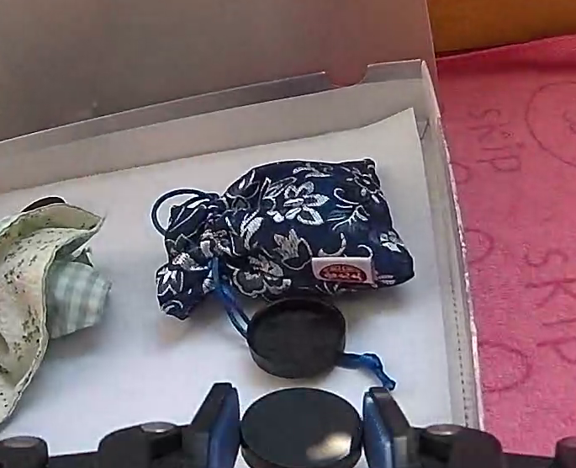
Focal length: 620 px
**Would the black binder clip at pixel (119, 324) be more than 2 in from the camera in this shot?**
black binder clip not found

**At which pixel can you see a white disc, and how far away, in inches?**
no white disc visible

